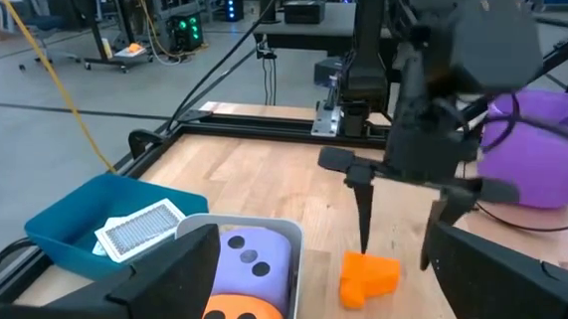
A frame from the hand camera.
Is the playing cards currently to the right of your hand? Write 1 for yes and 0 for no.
0
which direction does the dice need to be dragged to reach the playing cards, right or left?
left
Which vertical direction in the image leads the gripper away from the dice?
up
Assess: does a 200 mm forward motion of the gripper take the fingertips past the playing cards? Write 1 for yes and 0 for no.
0
